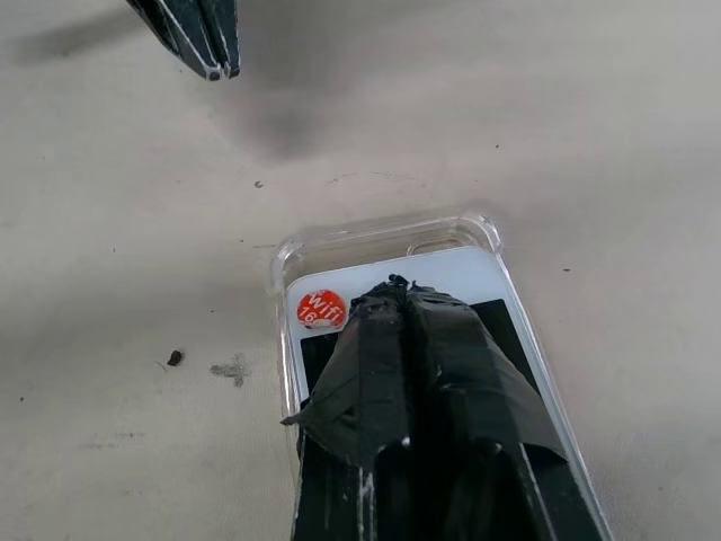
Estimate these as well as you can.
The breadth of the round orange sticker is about 0.4 in.
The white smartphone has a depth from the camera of 4.2 in.
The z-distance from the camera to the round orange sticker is 4.0 in.
